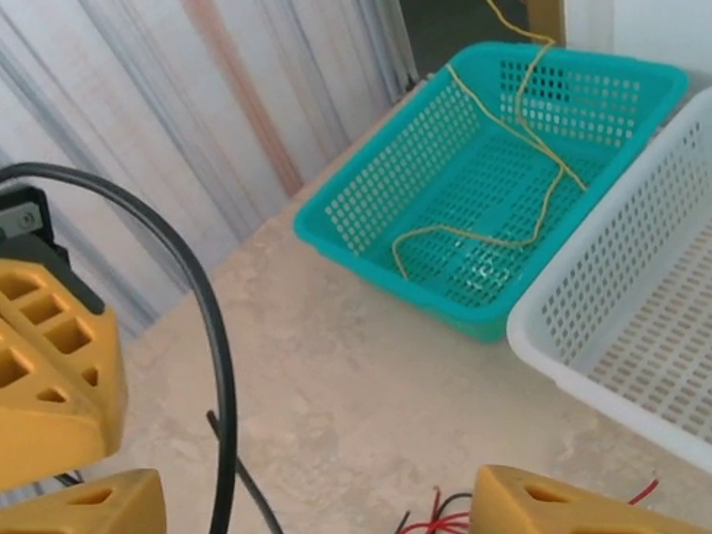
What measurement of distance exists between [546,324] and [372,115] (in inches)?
22.57

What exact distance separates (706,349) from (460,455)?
0.225 metres

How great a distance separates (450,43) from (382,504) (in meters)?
2.288

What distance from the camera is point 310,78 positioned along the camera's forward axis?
0.845m

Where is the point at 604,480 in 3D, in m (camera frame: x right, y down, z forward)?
(0.197, 0.170, 0.465)

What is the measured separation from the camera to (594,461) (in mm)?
476

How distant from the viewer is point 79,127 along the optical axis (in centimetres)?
65.2

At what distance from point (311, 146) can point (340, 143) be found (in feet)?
0.193

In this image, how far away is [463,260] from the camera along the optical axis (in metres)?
0.647

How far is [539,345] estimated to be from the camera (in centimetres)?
46.3

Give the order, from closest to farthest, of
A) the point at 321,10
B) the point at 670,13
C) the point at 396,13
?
1. the point at 670,13
2. the point at 321,10
3. the point at 396,13

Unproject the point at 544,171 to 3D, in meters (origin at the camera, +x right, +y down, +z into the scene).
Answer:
(0.220, -0.111, 0.694)

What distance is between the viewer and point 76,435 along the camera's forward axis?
137 millimetres

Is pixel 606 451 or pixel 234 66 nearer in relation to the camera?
pixel 606 451

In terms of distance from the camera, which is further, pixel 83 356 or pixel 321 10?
pixel 321 10

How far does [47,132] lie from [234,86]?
24.8cm

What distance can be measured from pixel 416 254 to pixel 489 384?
0.187 m

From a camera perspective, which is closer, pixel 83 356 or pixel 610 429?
pixel 83 356

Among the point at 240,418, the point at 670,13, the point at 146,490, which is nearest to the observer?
the point at 146,490

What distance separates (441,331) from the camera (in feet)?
1.974

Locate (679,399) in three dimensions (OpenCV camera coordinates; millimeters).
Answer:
(262, 108, 482)

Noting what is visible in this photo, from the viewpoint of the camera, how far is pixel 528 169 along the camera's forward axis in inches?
27.73

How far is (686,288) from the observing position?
542 millimetres
